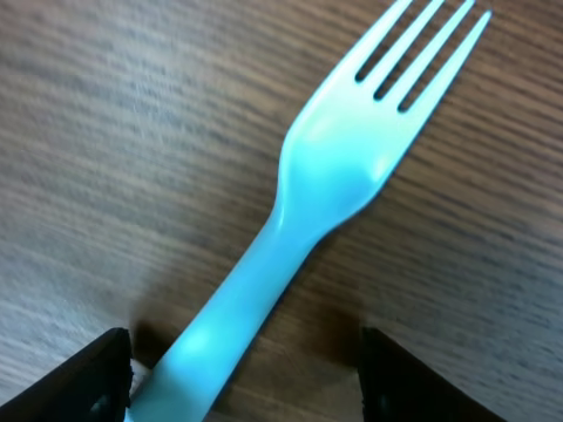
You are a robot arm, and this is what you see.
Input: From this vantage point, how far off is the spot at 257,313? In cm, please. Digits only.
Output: 9.8
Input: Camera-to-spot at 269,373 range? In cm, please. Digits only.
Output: 10.2
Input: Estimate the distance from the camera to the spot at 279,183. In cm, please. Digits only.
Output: 9.6
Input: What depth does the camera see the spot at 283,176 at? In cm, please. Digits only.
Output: 9.5
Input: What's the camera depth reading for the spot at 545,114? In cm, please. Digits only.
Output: 9.7
